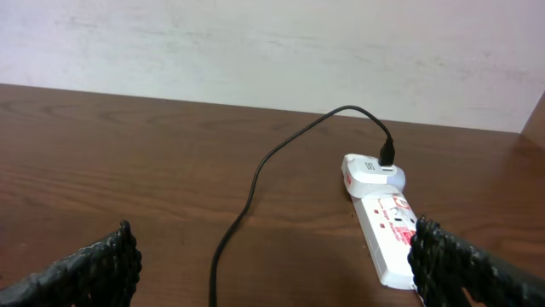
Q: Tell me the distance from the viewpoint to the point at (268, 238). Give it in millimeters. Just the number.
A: 308
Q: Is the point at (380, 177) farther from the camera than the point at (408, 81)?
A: no
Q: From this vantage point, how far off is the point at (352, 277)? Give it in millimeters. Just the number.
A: 273
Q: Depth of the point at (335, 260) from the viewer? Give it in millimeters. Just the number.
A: 289
